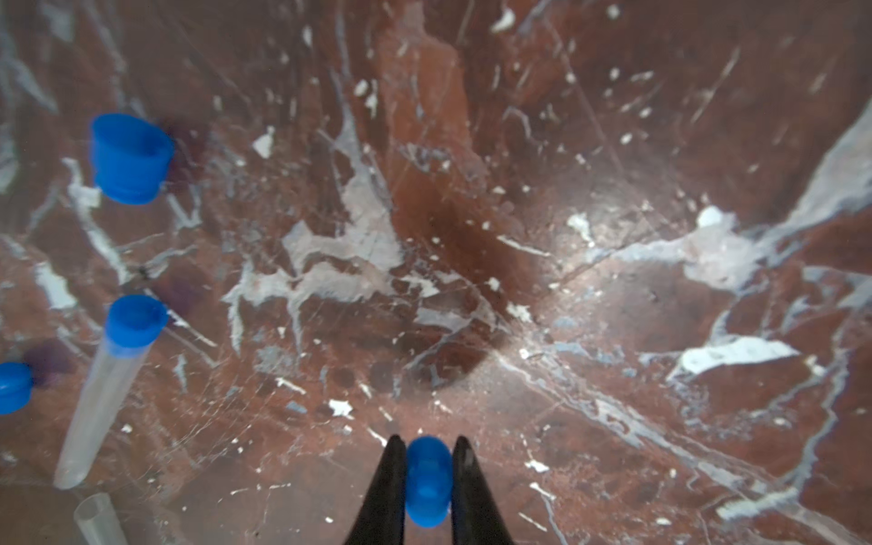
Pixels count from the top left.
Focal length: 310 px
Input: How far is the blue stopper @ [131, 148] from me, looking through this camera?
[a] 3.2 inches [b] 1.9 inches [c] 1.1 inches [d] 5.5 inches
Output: a
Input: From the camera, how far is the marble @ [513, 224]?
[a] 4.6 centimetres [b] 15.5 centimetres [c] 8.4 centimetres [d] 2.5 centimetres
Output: c
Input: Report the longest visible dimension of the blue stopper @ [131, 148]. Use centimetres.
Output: 2.3 centimetres.
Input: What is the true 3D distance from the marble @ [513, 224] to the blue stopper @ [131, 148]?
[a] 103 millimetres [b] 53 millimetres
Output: a
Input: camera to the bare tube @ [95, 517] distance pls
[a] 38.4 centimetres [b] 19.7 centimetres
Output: b
